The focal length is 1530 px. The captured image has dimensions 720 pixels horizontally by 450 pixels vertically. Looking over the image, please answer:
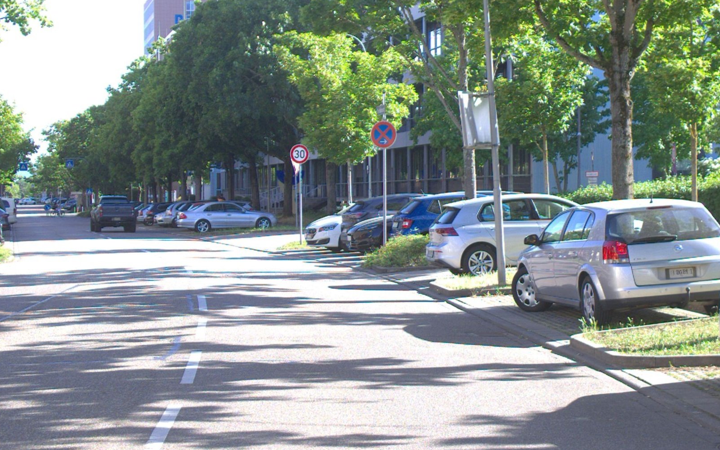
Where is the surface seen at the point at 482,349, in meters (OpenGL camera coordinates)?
(1.31, -1.31, -16.33)

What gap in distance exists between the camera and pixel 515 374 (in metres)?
13.9

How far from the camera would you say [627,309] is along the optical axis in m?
17.5

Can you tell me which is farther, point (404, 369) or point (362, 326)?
point (362, 326)

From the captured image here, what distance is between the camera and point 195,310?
21.2 m

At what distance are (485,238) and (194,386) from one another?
1448 cm

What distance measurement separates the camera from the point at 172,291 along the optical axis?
82.2ft

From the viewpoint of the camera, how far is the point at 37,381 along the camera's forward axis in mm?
13301

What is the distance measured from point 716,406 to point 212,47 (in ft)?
196

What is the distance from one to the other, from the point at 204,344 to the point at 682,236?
17.9 feet

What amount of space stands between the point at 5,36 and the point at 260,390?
25.6 m

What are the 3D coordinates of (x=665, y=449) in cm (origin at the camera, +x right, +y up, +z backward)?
(193, -141, -968)

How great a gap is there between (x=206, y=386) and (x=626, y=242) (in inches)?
254

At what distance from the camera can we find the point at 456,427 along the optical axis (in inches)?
417

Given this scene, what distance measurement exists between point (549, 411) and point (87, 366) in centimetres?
500

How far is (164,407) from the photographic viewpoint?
1148 centimetres

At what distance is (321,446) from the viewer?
9.75m

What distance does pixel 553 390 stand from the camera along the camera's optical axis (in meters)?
12.7

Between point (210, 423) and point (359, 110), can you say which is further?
point (359, 110)

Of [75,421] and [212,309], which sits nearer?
[75,421]

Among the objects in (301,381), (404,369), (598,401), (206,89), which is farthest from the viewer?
(206,89)

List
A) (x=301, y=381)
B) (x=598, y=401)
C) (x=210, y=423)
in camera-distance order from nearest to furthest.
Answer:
1. (x=210, y=423)
2. (x=598, y=401)
3. (x=301, y=381)

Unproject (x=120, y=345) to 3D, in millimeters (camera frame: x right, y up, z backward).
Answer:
(-2555, -1278, -16390)
